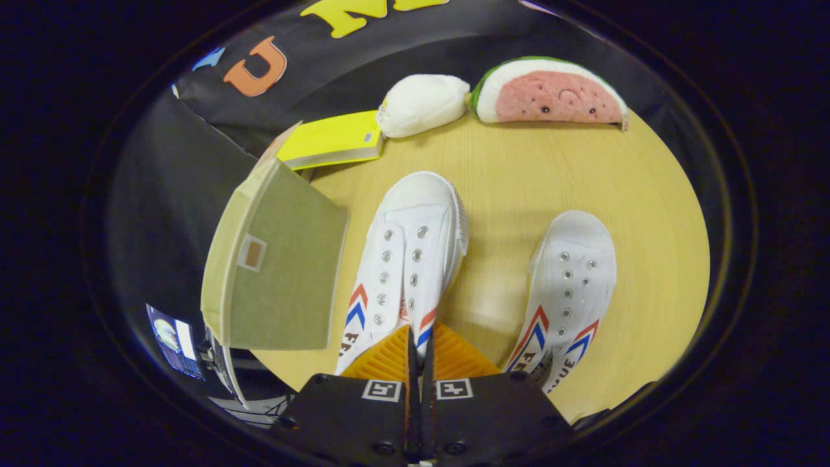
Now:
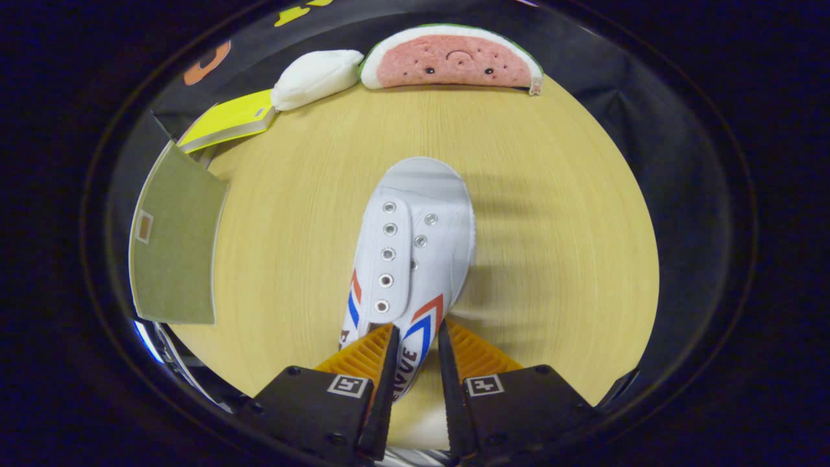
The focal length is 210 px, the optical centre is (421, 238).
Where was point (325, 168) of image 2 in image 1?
[474, 206]
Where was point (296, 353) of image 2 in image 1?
hidden
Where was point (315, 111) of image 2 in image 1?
[432, 142]
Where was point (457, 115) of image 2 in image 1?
[576, 158]
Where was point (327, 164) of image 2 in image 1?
[475, 202]
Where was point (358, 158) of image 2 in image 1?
[507, 199]
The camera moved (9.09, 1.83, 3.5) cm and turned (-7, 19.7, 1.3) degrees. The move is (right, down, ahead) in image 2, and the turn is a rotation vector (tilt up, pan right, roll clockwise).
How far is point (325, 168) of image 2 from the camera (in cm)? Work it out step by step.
In image 1: (474, 206)
Lens distortion: too large to triangulate
Depth ≈ 21.6 cm
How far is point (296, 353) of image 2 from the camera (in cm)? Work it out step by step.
In image 1: hidden, so can't triangulate
Depth ≈ 14.7 cm
